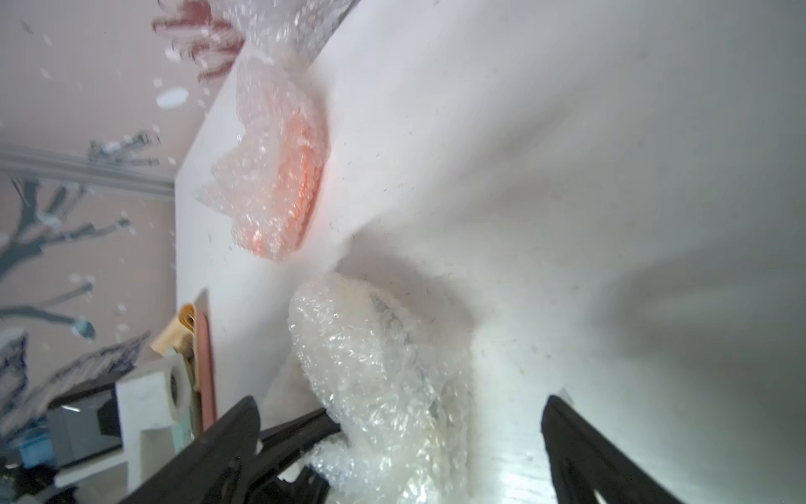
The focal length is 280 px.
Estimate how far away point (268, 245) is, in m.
0.26
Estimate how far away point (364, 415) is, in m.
0.14
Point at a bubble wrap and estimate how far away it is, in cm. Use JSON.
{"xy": [387, 384], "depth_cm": 13.9}
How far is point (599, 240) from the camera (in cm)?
12.2
